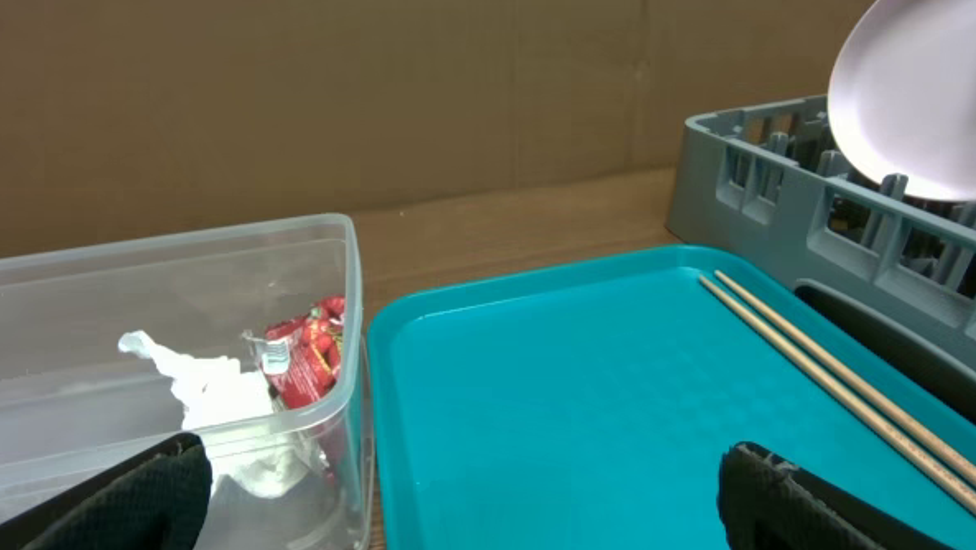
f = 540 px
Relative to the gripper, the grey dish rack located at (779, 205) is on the right.
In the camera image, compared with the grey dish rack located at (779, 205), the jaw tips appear lower.
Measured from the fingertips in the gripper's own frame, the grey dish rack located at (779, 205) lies 0.225 m right, 0.052 m down and 0.297 m forward.
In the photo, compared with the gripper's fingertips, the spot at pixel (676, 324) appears higher.
